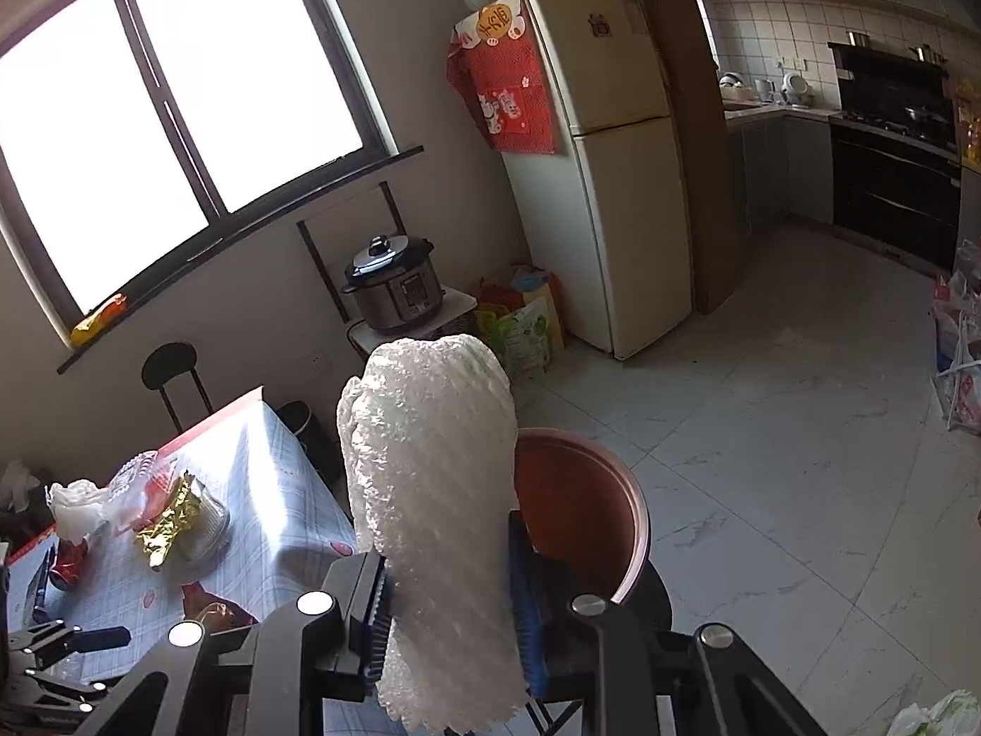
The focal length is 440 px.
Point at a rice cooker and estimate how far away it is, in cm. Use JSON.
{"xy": [390, 279], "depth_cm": 121.8}
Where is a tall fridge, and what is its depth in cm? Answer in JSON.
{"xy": [602, 212], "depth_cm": 119.0}
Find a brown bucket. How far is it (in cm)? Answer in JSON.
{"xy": [583, 507], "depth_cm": 46.4}
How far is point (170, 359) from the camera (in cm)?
116.9
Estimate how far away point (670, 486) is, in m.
1.112
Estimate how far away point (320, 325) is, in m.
1.580
